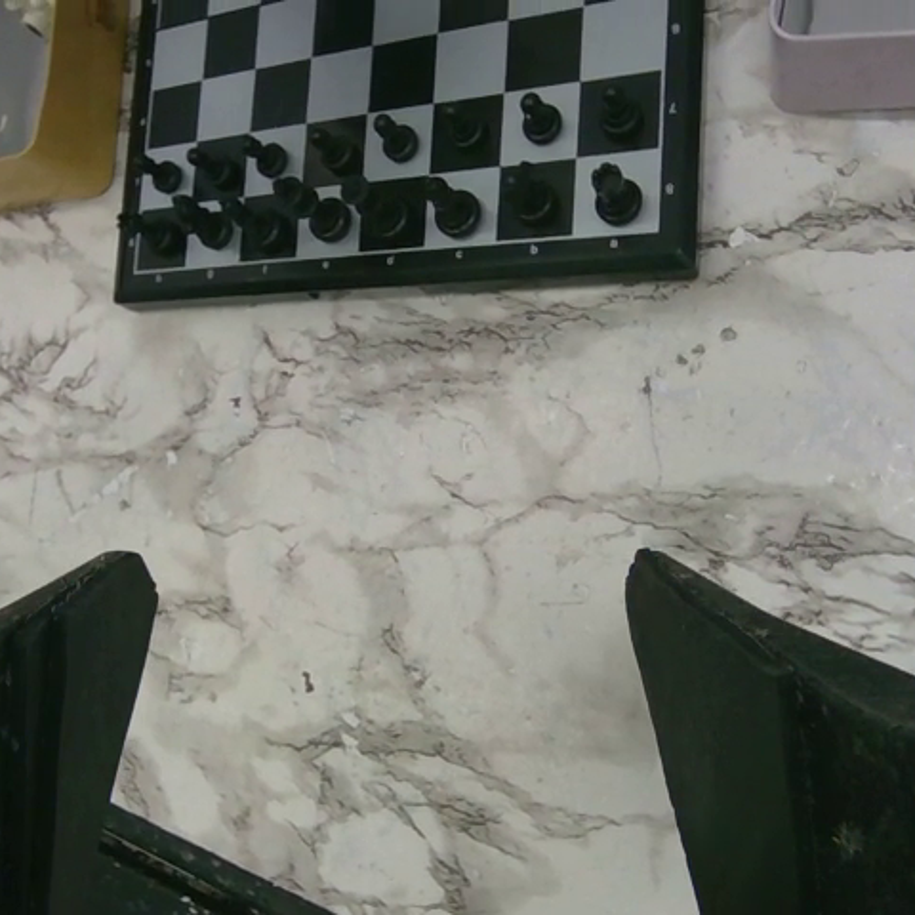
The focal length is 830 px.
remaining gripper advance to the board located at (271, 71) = 12.3 inches
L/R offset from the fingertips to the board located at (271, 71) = 2.4 inches left
